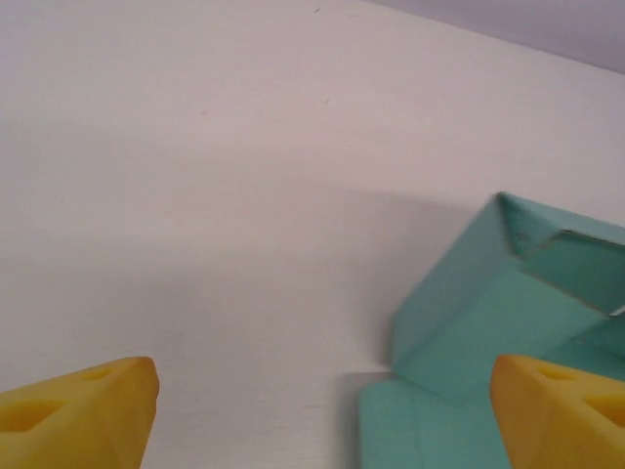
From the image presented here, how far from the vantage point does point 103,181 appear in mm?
232

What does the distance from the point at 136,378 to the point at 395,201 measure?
24.3 cm

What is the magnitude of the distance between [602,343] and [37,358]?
34.1cm

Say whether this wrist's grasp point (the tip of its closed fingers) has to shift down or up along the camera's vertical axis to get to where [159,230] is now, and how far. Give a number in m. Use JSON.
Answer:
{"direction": "up", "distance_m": 0.037}

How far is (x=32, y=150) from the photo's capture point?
0.226 meters

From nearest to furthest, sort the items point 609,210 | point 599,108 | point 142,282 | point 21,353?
point 21,353 → point 142,282 → point 609,210 → point 599,108

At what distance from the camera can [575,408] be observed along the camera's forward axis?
6.4cm

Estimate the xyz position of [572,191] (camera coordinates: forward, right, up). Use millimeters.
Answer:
(373, 259, 43)

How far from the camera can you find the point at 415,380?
21.2 centimetres

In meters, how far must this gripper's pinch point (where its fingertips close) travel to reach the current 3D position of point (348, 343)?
0.137

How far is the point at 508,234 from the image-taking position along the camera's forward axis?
0.164 m

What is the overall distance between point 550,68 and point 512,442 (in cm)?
55.2

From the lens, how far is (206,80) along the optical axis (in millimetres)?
299

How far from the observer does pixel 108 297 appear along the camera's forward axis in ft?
0.653

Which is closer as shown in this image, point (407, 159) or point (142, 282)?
point (142, 282)

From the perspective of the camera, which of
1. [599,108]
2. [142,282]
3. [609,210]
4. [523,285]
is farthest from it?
[599,108]

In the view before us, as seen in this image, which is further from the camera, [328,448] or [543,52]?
[543,52]

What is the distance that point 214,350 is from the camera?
201 mm

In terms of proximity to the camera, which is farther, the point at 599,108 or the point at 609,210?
the point at 599,108

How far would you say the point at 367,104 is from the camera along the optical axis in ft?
1.138

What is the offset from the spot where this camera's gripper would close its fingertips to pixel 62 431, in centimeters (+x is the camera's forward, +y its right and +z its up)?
(-3.1, -4.2, 0.2)

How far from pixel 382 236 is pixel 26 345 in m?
0.214

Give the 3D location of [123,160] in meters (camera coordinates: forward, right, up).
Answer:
(0.243, -0.119, 0.047)

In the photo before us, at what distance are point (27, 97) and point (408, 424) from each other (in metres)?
0.305

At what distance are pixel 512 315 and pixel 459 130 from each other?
254mm

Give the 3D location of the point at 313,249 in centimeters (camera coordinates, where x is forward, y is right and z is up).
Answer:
(25.2, 0.3, -1.0)

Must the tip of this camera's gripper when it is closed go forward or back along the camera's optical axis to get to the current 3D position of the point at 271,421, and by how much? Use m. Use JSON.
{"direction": "forward", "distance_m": 0.098}
